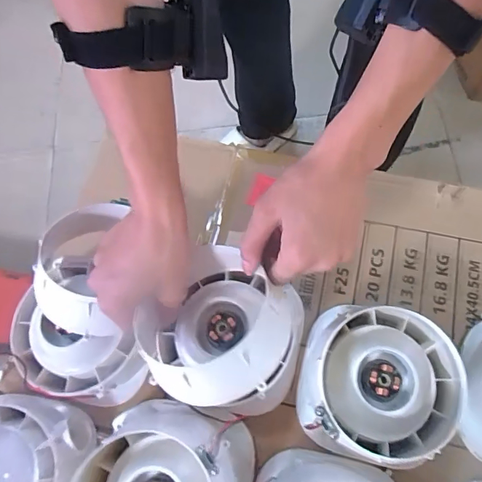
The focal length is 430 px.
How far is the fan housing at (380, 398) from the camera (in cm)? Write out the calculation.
Endpoints: (296, 387), (467, 387)
Actual size ≈ 15.2 cm
Apparent size = 467 - 296 = 171 px
Depth = focal length × actual size / apparent size = 430 × 15.2 / 171 = 38.2 cm
